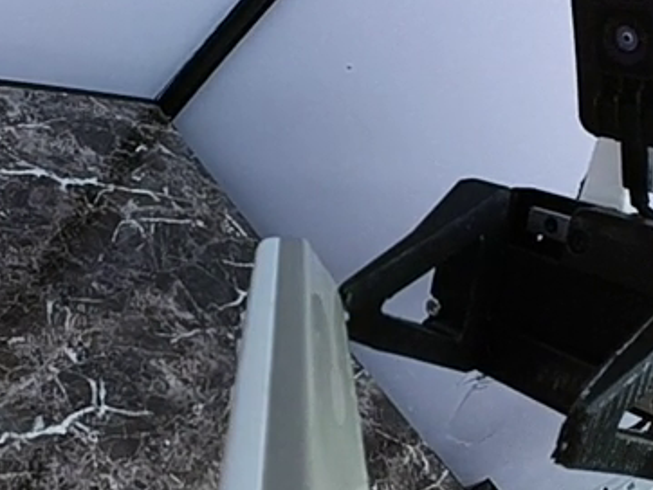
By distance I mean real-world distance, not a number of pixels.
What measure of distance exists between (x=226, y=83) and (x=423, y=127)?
310 mm

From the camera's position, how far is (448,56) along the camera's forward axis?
2.514ft

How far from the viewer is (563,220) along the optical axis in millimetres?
193

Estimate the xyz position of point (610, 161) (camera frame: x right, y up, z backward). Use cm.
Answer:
(9.5, 2.7, -19.0)

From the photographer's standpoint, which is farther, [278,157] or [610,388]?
[278,157]

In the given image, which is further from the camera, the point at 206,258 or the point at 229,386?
the point at 206,258

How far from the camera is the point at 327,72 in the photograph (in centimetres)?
83.3

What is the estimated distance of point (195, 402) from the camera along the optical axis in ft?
1.665

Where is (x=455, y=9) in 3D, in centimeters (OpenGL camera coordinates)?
(17.1, 30.4, -75.6)

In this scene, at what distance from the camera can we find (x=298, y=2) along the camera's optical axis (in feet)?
2.760

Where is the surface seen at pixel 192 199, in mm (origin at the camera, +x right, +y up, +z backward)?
(-164, 56, -742)

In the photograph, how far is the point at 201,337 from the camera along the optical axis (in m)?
0.576

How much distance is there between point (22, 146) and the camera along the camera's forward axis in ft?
1.832

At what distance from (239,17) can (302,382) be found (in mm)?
841

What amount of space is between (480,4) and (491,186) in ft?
2.062

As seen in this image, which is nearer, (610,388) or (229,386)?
(610,388)

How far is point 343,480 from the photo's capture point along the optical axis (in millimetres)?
89

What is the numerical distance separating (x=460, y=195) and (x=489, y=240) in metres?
0.018

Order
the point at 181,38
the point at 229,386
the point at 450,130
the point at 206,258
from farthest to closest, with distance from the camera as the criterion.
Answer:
1. the point at 181,38
2. the point at 450,130
3. the point at 206,258
4. the point at 229,386

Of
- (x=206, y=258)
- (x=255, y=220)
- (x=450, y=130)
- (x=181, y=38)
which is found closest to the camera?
(x=206, y=258)

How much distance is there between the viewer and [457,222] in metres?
0.187

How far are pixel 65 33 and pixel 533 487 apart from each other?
33.15 inches

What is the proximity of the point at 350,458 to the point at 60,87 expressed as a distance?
0.746 metres
